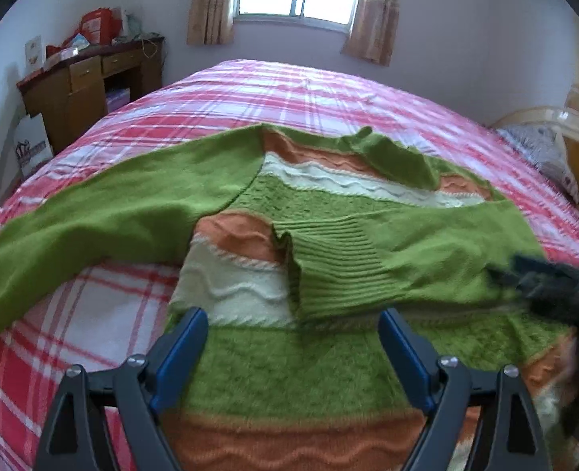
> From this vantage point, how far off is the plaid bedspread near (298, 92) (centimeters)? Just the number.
50.3
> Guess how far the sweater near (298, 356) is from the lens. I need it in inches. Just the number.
4.2
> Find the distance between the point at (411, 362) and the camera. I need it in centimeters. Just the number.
7.2
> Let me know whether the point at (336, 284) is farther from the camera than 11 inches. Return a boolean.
false
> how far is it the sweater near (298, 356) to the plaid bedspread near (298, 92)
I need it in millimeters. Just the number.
558
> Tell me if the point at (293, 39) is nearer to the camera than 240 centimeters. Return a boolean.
true
